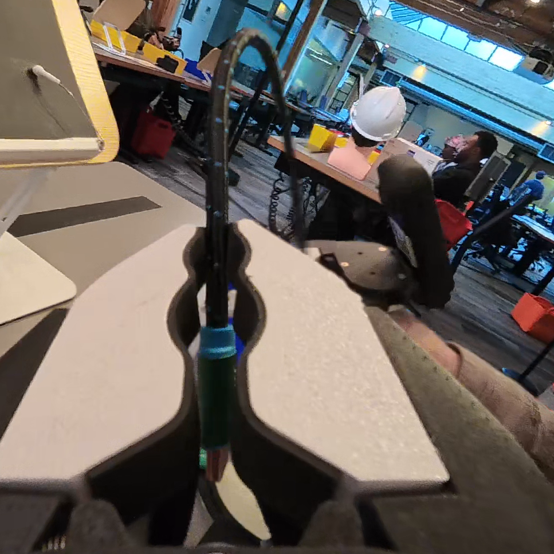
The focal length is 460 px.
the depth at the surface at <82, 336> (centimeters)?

8 cm

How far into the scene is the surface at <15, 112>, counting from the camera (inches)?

15 in

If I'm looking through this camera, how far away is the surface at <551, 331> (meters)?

4.52 m

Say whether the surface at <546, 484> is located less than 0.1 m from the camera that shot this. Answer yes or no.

yes

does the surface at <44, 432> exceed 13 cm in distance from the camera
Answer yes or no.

no

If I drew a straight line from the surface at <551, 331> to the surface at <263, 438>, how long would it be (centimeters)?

506 cm

